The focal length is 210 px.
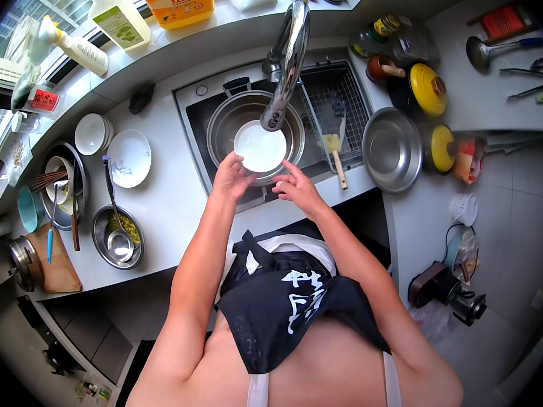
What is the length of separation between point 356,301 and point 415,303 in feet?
2.85

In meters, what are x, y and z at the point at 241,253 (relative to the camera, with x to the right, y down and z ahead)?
(-0.072, 0.121, 0.496)

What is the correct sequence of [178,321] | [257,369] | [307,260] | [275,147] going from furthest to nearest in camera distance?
[275,147] > [307,260] > [178,321] > [257,369]

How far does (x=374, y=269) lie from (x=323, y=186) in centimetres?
37.4

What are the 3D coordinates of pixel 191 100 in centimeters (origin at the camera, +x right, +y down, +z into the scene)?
(-25.1, -32.1, 56.5)

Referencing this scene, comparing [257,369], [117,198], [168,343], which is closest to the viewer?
[257,369]

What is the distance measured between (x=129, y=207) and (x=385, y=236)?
1.07 m

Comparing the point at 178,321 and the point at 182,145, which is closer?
the point at 178,321

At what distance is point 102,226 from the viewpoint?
1.811ft

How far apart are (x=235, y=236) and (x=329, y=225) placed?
0.28 meters

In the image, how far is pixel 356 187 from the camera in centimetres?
67.5

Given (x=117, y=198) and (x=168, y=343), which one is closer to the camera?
(x=168, y=343)

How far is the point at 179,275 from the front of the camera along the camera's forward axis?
1.144ft

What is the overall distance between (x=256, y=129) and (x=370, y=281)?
1.418 feet

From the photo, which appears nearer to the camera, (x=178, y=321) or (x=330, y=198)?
(x=178, y=321)

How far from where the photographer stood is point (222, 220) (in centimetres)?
43.2

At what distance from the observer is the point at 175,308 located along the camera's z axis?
29.4 centimetres

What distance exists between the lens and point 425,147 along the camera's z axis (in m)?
0.61

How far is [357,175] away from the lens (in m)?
0.67

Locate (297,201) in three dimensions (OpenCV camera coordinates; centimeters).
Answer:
(5.6, -0.3, 44.8)

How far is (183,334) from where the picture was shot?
0.23 m

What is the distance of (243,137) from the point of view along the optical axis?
1.636 feet

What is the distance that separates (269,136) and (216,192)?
0.19 metres
